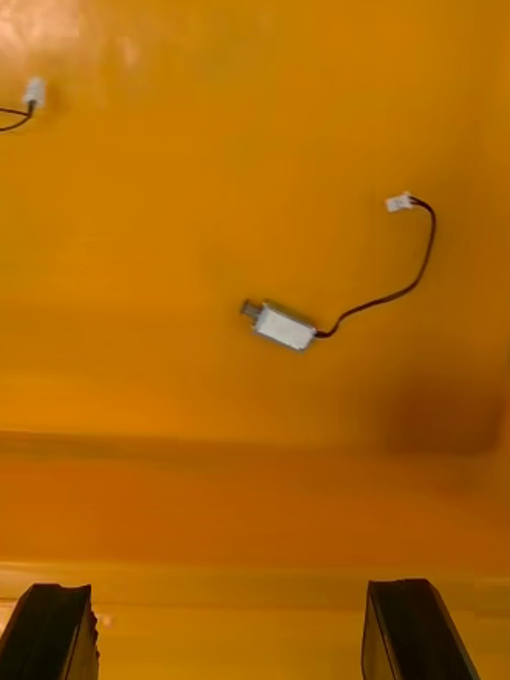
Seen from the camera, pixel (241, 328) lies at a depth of 0.23 m.
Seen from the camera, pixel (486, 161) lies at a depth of 0.21 m.
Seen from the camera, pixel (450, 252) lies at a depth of 0.22 m.
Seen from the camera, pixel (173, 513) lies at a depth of 0.21 m.
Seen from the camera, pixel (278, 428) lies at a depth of 0.25 m.
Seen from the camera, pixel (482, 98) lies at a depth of 0.21 m.
